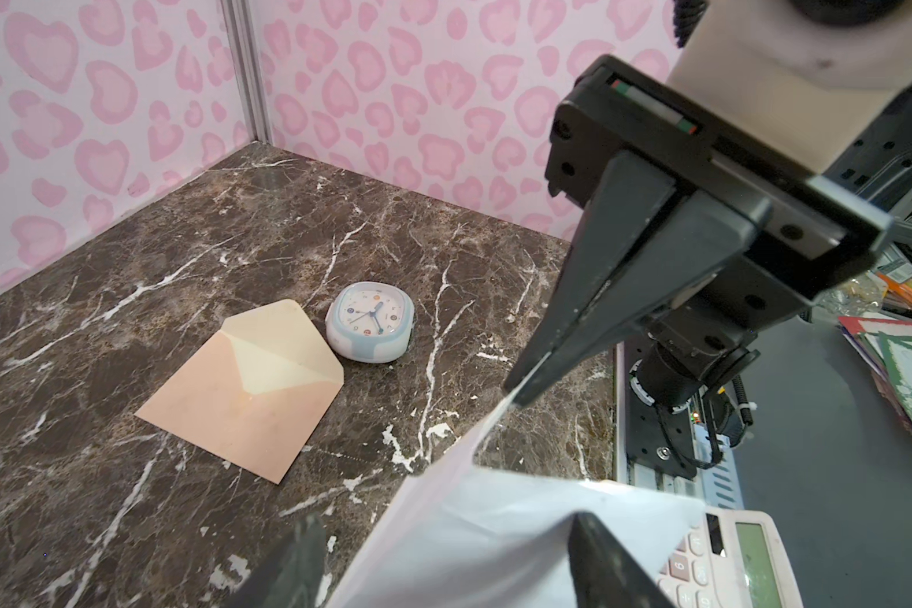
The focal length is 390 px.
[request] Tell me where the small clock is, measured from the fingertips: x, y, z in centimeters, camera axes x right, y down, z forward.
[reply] -8.4, -3.8, 35.2
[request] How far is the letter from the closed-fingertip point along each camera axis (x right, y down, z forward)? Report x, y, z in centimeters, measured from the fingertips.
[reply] 1.3, 0.7, 0.4
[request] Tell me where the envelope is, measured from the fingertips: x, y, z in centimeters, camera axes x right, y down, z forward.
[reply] -20.8, 3.2, 30.4
